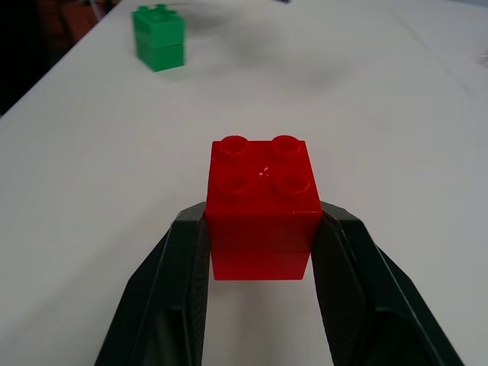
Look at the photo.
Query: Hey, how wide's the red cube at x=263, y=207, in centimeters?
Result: 3.1 centimeters
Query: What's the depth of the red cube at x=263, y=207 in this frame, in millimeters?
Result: 81 millimeters
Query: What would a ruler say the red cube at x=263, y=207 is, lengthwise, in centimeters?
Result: 4.7 centimeters
